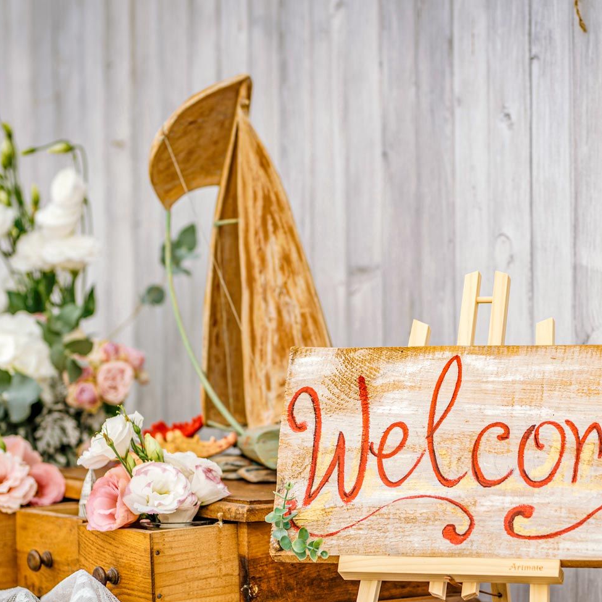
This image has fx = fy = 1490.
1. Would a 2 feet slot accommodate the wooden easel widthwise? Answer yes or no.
yes
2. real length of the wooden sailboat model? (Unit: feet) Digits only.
1.3
